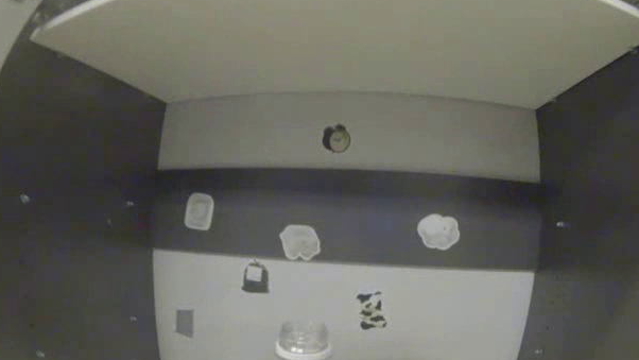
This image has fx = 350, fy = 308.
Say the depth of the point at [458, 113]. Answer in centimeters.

38

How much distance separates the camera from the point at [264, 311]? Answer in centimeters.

38

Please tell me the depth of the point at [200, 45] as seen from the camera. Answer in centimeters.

28

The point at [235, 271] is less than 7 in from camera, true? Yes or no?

No.

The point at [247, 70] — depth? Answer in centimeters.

35

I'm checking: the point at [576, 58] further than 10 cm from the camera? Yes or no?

Yes.

